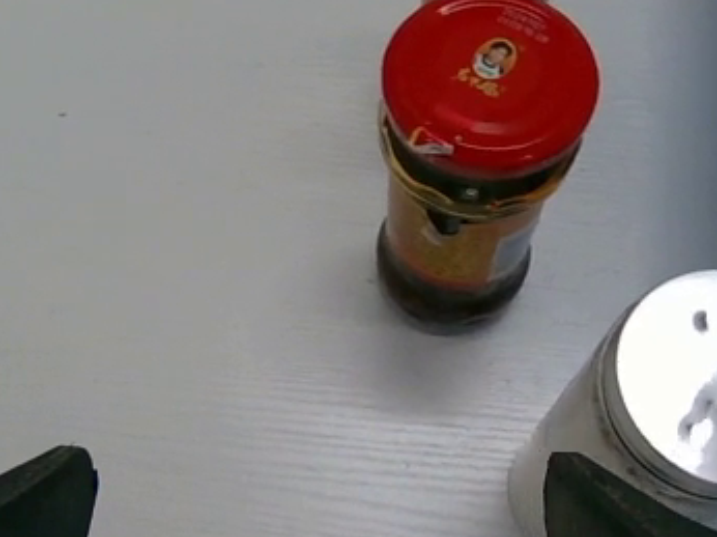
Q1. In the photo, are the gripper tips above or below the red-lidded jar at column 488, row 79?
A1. below

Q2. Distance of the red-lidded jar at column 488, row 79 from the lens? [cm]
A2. 23.9 cm

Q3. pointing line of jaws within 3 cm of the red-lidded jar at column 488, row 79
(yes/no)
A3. no

